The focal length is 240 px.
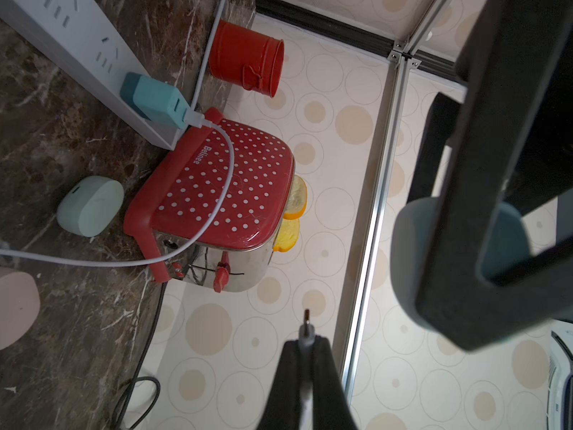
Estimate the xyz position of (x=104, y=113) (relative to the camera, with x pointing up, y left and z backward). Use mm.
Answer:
(96, 183, -258)

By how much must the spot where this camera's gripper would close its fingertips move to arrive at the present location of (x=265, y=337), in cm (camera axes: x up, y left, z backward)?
(-21.8, 5.6, -47.6)

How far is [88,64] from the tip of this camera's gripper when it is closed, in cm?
24.2

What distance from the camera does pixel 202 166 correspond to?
1.217 feet

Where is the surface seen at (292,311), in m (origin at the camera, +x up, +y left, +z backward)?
(-0.216, -0.018, -0.580)

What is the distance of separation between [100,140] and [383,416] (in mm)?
701

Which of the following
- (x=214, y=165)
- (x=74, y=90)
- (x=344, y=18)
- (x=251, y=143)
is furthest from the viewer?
(x=344, y=18)

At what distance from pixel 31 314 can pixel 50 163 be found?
116 millimetres

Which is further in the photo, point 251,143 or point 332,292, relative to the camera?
point 332,292

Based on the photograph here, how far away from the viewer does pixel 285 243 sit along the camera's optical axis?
0.473 m

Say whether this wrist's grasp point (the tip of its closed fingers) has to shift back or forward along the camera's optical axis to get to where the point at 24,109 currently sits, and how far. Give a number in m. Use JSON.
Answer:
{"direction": "forward", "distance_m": 0.095}

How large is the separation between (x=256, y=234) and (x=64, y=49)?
0.758ft

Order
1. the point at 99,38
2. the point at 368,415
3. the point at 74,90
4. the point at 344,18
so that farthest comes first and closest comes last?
the point at 344,18
the point at 368,415
the point at 74,90
the point at 99,38

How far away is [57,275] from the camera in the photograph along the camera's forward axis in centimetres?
25.7

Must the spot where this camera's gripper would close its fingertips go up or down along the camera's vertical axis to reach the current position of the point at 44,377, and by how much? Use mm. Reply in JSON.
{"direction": "down", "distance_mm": 109}

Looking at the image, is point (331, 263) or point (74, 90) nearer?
point (74, 90)

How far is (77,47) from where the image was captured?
0.181m

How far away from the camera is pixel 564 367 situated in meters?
1.388

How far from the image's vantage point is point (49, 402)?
295 mm

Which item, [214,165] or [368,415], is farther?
[368,415]

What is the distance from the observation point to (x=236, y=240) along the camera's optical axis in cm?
32.3

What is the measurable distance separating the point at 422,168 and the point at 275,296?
52.4 cm

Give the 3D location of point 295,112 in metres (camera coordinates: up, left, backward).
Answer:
(0.255, -0.028, -0.642)

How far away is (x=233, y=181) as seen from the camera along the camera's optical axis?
36.6cm

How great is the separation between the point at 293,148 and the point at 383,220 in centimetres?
29.1

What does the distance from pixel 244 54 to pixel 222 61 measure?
0.041m

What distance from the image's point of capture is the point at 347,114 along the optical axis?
2.115ft
